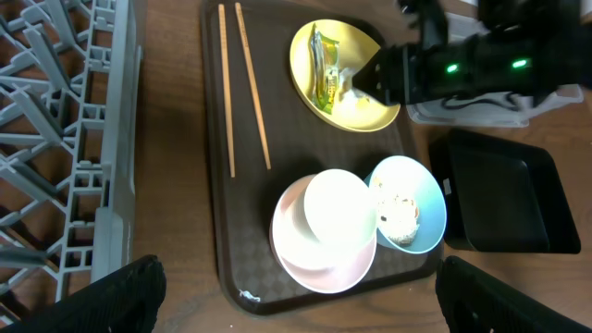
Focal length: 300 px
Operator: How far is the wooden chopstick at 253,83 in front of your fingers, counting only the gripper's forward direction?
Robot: Roughly 12.4 in.
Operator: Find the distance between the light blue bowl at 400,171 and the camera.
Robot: Maybe 16.0 in.
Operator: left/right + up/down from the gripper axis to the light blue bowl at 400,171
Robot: It's 5.4 in to the right and 4.4 in down in the gripper's frame.
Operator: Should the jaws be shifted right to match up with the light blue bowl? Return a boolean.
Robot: True
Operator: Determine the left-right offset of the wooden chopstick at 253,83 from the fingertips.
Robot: Just about 2.2 in to the left.
